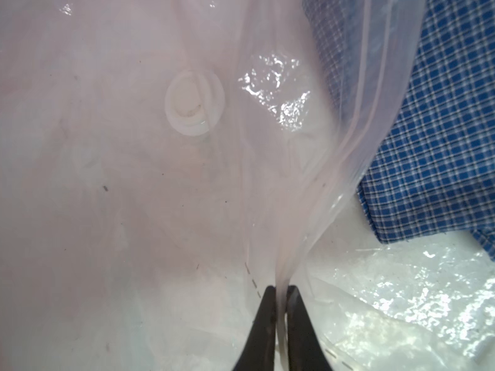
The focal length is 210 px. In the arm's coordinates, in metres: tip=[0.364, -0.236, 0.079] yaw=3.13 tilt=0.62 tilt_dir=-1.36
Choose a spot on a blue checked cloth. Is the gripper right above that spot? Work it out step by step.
Blue checked cloth: pixel (474, 165)
Where the gripper would land: (291, 265)
Gap right in the image ~ 0.098 m
Gap up in the image ~ 0.058 m
Image right, in the arm's axes = (cos(yaw), sin(yaw)) = (cos(3.13), sin(3.13)) = (-1.000, 0.012)
Image up, in the arm's axes = (-sin(yaw), cos(yaw)) = (-0.012, -1.000)
Move = gap right * image right + gap up * image up = 0.098 * (-1.000, 0.012) + 0.058 * (-0.012, -1.000) = (-0.099, -0.057) m
Goal = tip + move = (0.364, -0.236) + (-0.099, -0.057) = (0.265, -0.293) m
Length of the move = sqrt((-0.099)**2 + (-0.057)**2) = 0.114 m
Lined up (within 0.02 m)? 0.114 >= 0.02, so no
